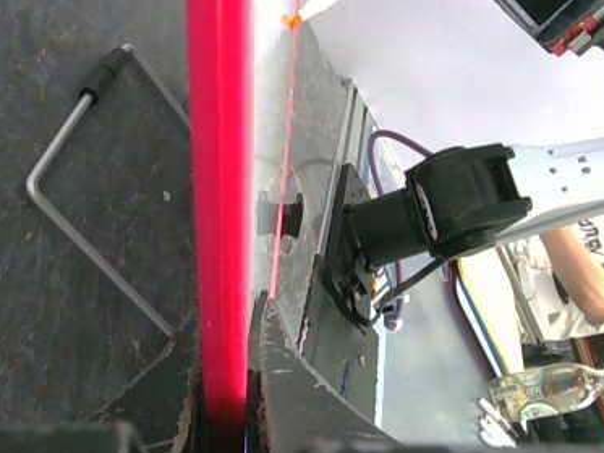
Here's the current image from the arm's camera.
The point at (33, 26) and the point at (549, 411): distance, in m? Round it.

0.86 m

how far is the point at (394, 423) from the point at (484, 47) in real life
Answer in m. Round it.

0.49 m

which is nearer, the point at (484, 47) or the point at (33, 26)

the point at (33, 26)

the depth at the point at (175, 39), in m? Round it.

0.43 m

